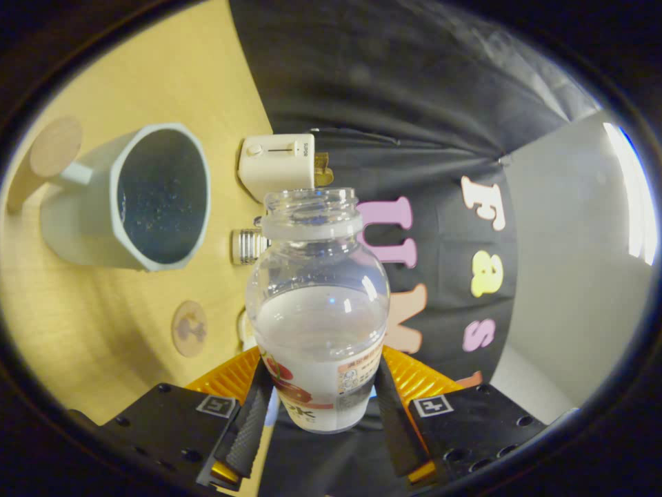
camera range to the point at (369, 214) ... 36.2 in
estimated 3D distance, the point at (340, 207) to the small white toaster-like box @ (279, 164) ... 15.0 in
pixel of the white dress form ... white dress form not visible
